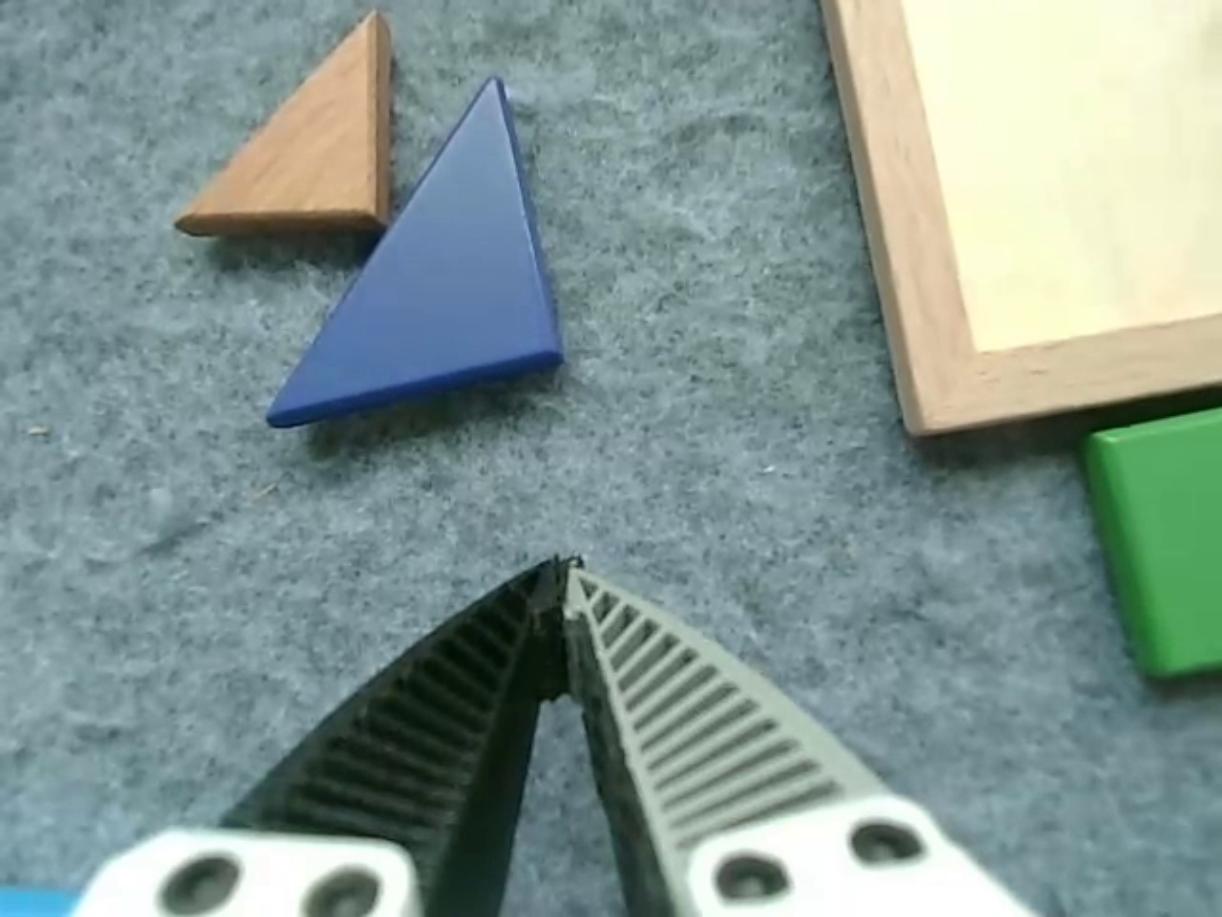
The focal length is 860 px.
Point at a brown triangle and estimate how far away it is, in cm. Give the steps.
Position in the image: (304, 146)
Edge pixels: (273, 115), (386, 220)
Apparent size = √((386 - 273)² + (220 - 115)²) = 154 px
Real size ≈ 2.5 cm
Distance from the camera = focal length · real size / apparent size = 860 · 2.5 / 154 = 14.0 cm
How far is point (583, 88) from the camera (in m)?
0.143
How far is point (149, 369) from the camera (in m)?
0.148
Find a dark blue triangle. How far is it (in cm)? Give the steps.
Position in the image: (440, 289)
Edge pixels: (377, 247), (555, 365)
Apparent size = √((555 - 377)² + (365 - 247)²) = 214 px
Real size ≈ 3.4 cm
Distance from the camera = focal length · real size / apparent size = 860 · 3.4 / 214 = 13.7 cm
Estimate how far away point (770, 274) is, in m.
0.138
